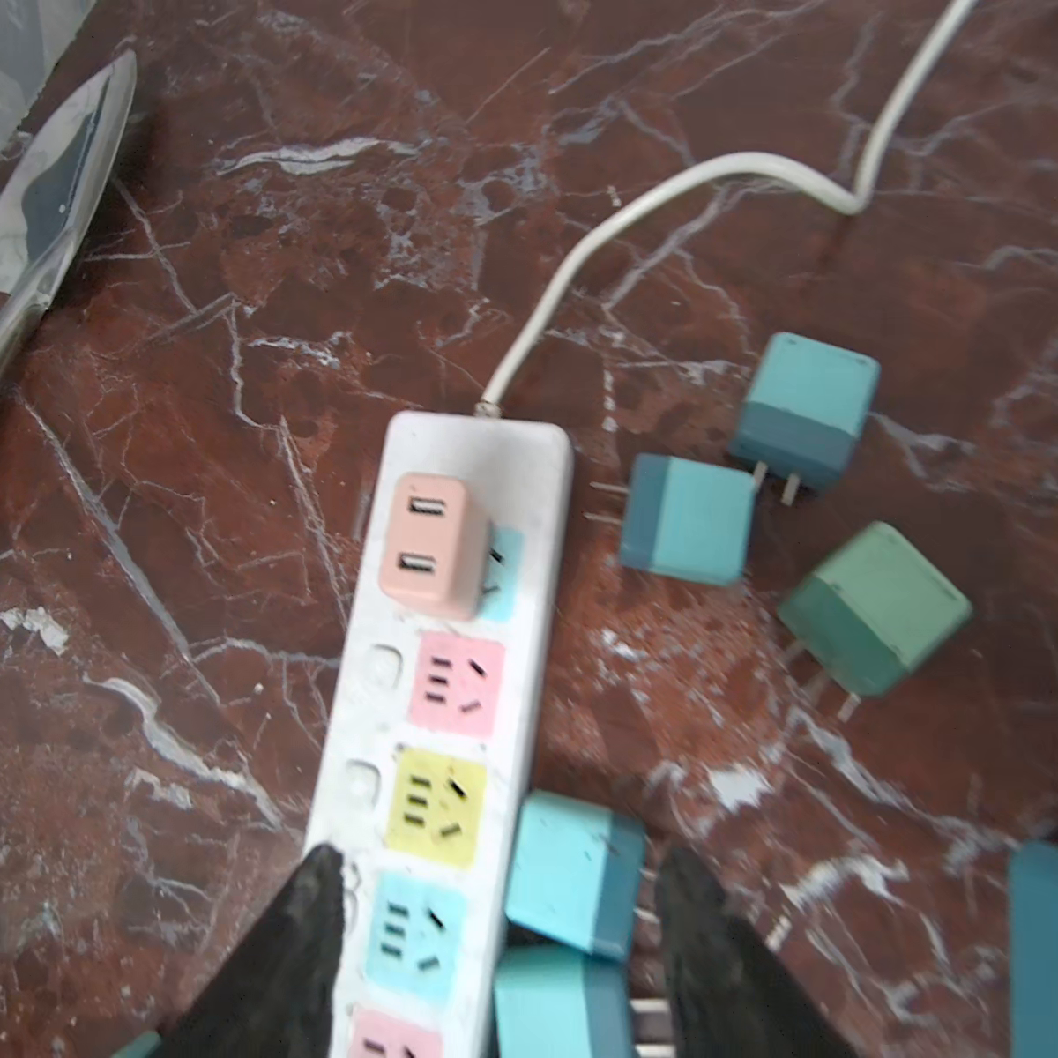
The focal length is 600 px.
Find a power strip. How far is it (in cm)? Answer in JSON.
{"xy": [418, 784], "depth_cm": 22.7}
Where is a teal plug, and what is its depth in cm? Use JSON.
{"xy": [577, 868], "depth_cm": 21.2}
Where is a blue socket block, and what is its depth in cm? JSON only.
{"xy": [811, 391], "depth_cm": 23.1}
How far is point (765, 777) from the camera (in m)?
0.230
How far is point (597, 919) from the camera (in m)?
0.207
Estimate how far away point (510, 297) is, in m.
0.296
